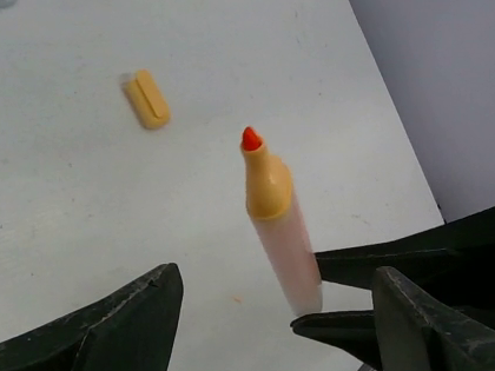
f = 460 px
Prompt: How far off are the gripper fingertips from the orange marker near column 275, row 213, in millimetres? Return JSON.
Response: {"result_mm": 21}

